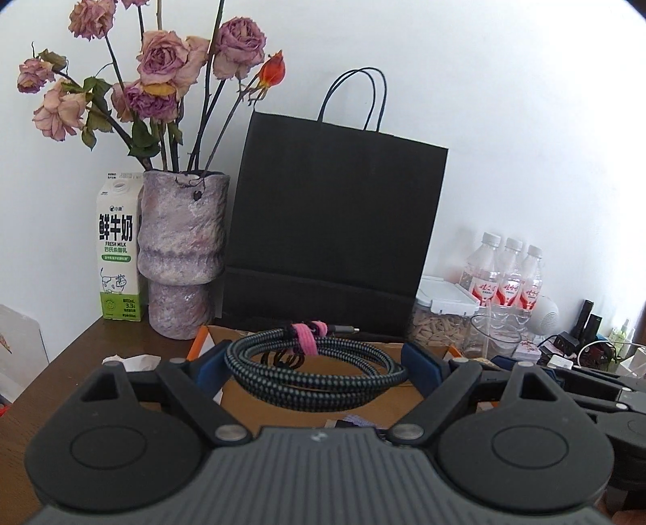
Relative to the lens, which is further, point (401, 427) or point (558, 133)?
point (558, 133)

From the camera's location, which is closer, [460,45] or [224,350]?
[224,350]

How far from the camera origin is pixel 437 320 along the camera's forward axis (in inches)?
16.20

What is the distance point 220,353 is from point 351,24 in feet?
1.703

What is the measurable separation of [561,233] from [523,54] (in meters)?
0.389

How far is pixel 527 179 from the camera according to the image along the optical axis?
1.515 ft

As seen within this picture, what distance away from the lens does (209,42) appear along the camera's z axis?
0.752 ft

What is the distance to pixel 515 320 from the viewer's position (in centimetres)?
49.1

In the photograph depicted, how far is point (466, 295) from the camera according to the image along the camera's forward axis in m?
0.444

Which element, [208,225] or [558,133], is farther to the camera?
[558,133]

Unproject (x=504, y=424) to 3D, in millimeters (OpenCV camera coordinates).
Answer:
(43, 36, 54)

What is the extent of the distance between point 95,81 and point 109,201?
179 millimetres

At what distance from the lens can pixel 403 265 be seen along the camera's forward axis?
380mm

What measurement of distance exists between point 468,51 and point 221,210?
1.680ft

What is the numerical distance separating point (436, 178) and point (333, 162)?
12.9cm

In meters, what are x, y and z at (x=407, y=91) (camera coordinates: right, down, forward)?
(0.144, -0.294, 0.416)

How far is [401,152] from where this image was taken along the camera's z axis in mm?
344

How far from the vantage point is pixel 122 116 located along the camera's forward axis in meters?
0.322

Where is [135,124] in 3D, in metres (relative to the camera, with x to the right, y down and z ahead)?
(-0.237, -0.187, 0.302)

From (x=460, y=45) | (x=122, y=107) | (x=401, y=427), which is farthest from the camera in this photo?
(x=460, y=45)

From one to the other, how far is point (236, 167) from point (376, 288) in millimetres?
279

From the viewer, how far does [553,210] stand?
48.0 cm

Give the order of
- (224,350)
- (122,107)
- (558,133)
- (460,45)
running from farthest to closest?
(558,133), (460,45), (122,107), (224,350)
